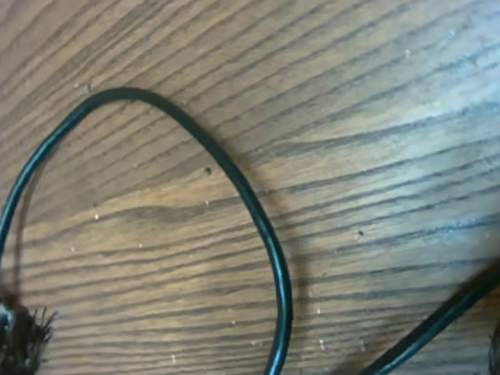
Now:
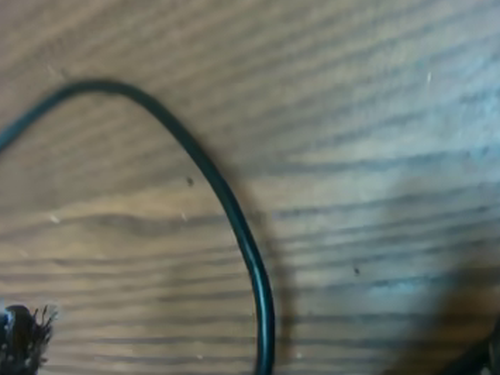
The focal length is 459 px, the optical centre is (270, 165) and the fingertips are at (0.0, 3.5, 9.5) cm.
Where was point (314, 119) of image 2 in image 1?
[310, 101]
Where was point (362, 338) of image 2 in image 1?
[371, 290]
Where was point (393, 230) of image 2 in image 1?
[390, 193]
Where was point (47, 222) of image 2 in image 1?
[89, 219]
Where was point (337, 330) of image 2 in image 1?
[349, 286]
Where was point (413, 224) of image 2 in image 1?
[406, 186]
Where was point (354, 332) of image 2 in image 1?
[363, 286]
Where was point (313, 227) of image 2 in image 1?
[319, 198]
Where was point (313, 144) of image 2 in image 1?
[311, 125]
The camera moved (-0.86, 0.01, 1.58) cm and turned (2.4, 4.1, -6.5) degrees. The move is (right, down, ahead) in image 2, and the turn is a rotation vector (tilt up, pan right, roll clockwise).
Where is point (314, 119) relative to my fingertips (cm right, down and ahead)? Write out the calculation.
In image 1: (310, 101)
Lens distortion: small
Corrected for the turn = (310, 101) rotated by (-2.4, -4.1, 6.5) degrees = (283, 124)
Disparity in x = 283 − 314 = -31 px
Pixels from centre = 283 − 270 = 13 px
Depth = (focal length × move right − pixels from centre × move ahead) ÷ disparity = (459 × (-0.86) − 13 × 1.58) ÷ (-31) = (-394.74 − 20.54) ÷ (-31) = -415.28 ÷ (-31) = 13.4 cm
Right of the camera = (x − centre x) × depth ÷ focal length = (314 − 270) × 13.4 ÷ 459 = 1.3 cm
Down from the camera = (y − centre y) × depth ÷ focal length = (119 − 165) × 13.4 ÷ 459 = -1.3 cm
From the fingertips = (right, down, depth) − fingertips = (1.3, -1.3, 13.4) − (0.0, 3.5, 9.5) = (1.3, -4.8, 3.9) cm
Would closing now pinch that exact spot? no
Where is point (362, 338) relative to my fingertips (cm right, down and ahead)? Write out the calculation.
In image 1: (371, 290)
Lens distortion: small
Corrected for the turn = (371, 290) rotated by (-2.4, -4.1, 6.5) degrees = (322, 318)
Disparity in x = 322 − 362 = -40 px
Pixels from centre = 322 − 270 = 52 px
Depth = (focal length × move right − pixels from centre × move ahead) ÷ disparity = (459 × (-0.86) − 52 × 1.58) ÷ (-40) = (-394.74 − 82.16) ÷ (-40) = -476.9 ÷ (-40) = 11.9 cm
Right of the camera = (x − centre x) × depth ÷ focal length = (362 − 270) × 11.9 ÷ 459 = 2.4 cm
Down from the camera = (y − centre y) × depth ÷ focal length = (338 − 165) × 11.9 ÷ 459 = 4.5 cm
From the fingertips = (right, down, depth) − fingertips = (2.4, 4.5, 11.9) − (0.0, 3.5, 9.5) = (2.4, 1.0, 2.4) cm
Would closing now pinch that exact spot? no
